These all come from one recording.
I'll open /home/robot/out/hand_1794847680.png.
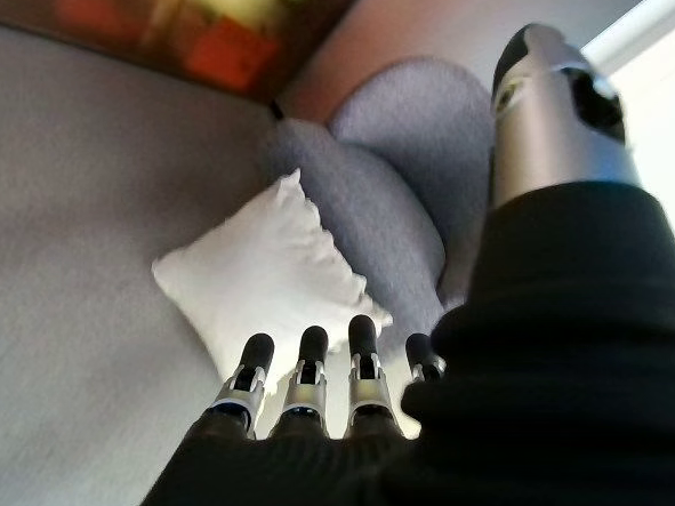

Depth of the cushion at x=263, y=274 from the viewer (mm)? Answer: 710mm
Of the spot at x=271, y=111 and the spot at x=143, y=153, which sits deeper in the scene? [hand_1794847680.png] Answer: The spot at x=271, y=111
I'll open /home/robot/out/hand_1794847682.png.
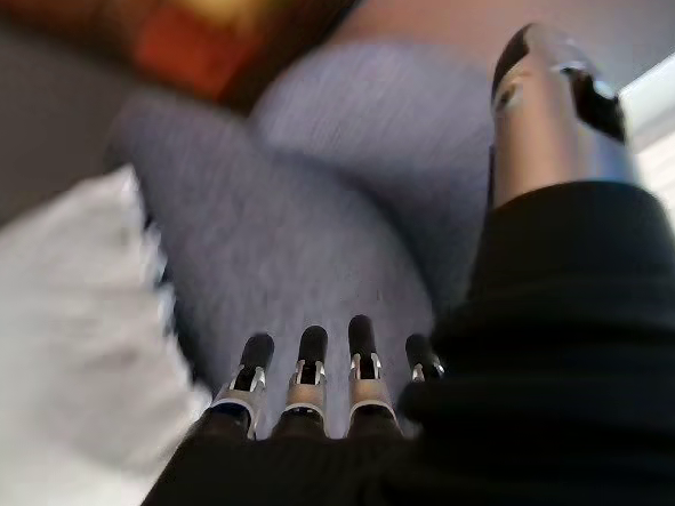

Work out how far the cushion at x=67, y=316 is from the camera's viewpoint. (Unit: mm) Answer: 331mm
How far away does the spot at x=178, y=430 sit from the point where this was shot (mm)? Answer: 331mm
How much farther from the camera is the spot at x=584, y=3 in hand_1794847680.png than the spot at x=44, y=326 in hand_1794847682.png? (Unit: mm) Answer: 723mm
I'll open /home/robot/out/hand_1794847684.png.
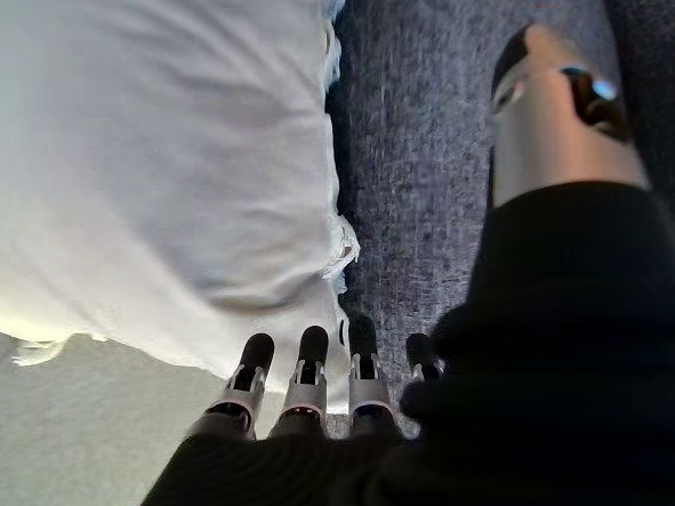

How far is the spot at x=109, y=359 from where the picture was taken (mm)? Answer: 403mm
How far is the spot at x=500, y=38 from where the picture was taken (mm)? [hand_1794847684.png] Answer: 200mm
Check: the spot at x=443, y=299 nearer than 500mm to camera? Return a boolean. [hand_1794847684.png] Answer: True
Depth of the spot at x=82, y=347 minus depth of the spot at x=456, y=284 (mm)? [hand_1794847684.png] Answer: 178mm
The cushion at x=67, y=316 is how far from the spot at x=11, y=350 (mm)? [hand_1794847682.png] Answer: 52mm
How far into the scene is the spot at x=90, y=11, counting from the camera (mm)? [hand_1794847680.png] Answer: 942mm
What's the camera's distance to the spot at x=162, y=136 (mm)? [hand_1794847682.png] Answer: 445mm
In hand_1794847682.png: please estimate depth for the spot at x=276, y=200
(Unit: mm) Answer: 523mm
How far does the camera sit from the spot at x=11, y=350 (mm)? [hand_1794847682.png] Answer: 317mm
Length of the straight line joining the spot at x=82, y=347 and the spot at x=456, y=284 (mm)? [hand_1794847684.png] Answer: 400mm
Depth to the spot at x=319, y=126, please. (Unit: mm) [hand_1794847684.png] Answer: 194mm
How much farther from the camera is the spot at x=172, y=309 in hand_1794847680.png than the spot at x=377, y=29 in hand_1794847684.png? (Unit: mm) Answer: 583mm
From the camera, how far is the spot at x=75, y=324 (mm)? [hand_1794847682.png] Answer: 330mm
